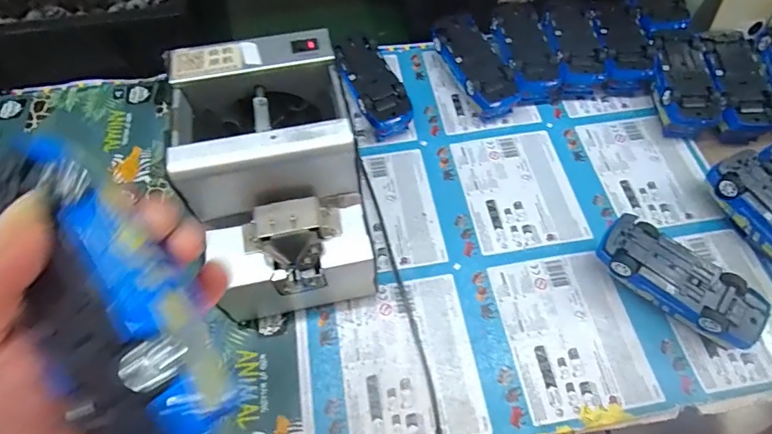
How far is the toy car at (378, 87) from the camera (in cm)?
47.9
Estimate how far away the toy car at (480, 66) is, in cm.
49.1
